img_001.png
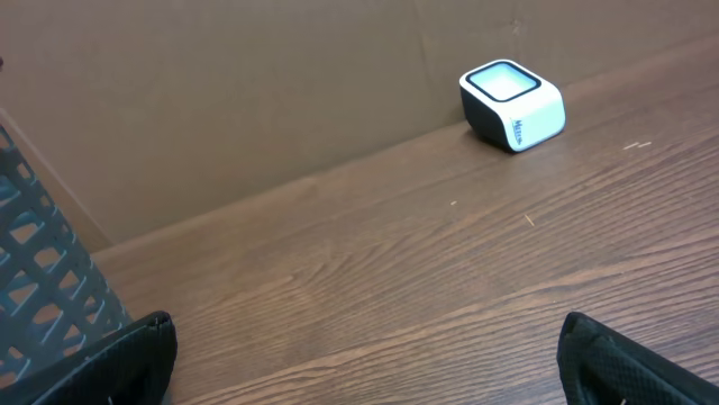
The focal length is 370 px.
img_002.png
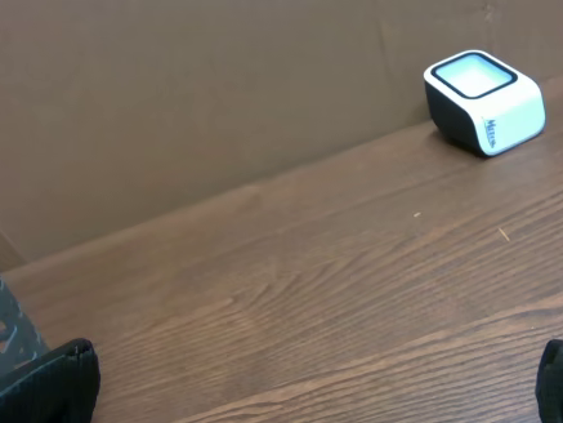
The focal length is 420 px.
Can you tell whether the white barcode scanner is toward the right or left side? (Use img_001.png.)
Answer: right
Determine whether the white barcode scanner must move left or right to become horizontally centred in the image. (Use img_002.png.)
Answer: left
